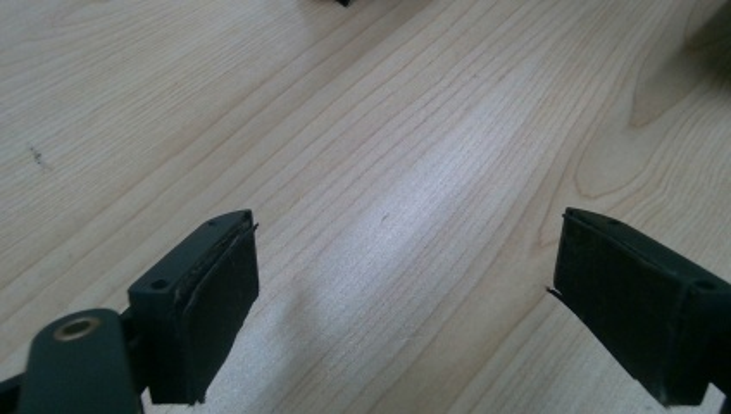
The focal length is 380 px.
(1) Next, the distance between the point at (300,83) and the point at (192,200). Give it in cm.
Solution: About 6.9 cm.
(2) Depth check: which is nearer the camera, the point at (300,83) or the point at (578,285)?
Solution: The point at (578,285).
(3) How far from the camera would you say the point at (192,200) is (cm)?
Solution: About 14.7 cm.
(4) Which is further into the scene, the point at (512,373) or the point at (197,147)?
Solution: The point at (197,147).
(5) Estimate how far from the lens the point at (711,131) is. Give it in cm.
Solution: About 15.6 cm.
